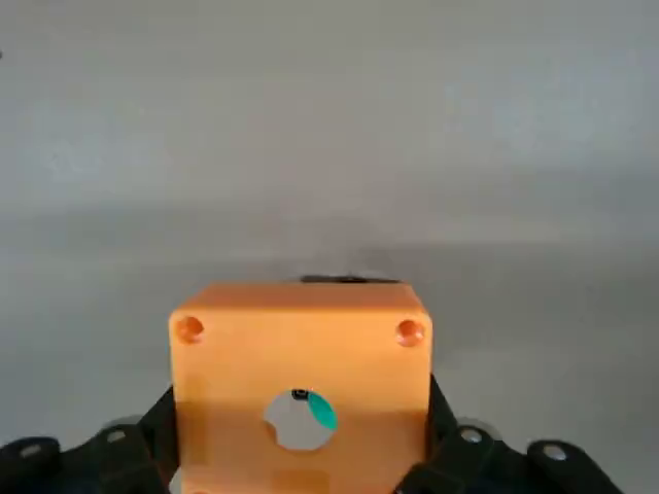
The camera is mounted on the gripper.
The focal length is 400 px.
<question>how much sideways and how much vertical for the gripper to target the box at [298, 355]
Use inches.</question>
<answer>left: 0.0, then up: 1.0</answer>
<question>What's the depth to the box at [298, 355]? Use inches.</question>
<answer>4.5</answer>
